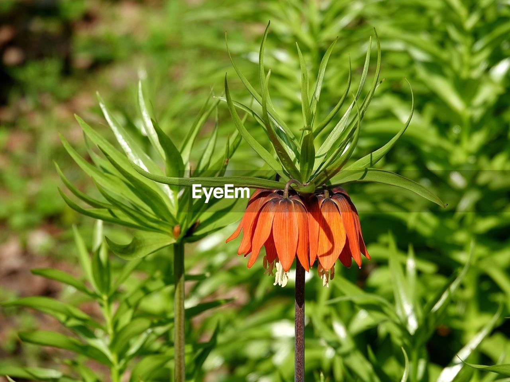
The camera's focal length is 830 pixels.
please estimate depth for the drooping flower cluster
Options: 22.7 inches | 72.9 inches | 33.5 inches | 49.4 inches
22.7 inches
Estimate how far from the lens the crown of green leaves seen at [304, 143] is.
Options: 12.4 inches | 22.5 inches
22.5 inches
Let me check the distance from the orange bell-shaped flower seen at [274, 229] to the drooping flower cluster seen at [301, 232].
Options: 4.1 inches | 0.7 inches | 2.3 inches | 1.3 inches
0.7 inches
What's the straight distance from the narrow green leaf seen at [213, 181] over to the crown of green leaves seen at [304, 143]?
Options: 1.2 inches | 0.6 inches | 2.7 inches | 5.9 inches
2.7 inches
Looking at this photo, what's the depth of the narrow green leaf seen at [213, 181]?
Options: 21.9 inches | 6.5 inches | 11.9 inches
21.9 inches
